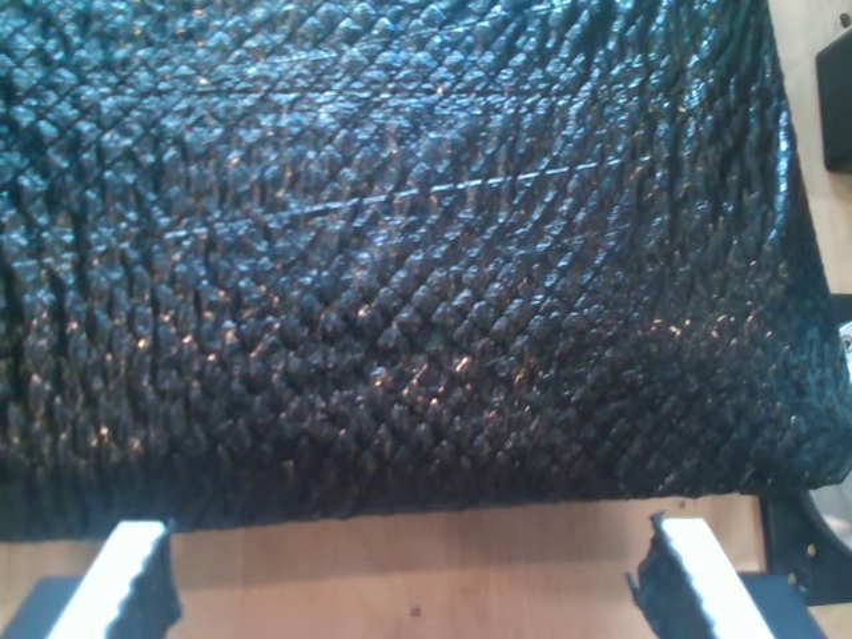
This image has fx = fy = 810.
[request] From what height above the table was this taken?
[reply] The camera is 34.6 centimetres above the table.
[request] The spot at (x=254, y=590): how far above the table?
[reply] Relative to the table, the height of the spot at (x=254, y=590) is 0.0 centimetres.
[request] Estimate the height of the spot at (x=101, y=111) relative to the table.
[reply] Relative to the table, the height of the spot at (x=101, y=111) is 8.9 centimetres.
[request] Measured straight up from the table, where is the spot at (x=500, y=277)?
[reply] Relative to the table, the height of the spot at (x=500, y=277) is 9.9 centimetres.
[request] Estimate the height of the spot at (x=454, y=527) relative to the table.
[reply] The spot at (x=454, y=527) is 0.0 centimetres above the table.
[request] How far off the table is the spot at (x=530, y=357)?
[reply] Relative to the table, the height of the spot at (x=530, y=357) is 10.0 centimetres.
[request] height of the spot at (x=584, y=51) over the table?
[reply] Relative to the table, the height of the spot at (x=584, y=51) is 8.7 centimetres.
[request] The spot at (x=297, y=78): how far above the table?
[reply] Relative to the table, the height of the spot at (x=297, y=78) is 8.9 centimetres.
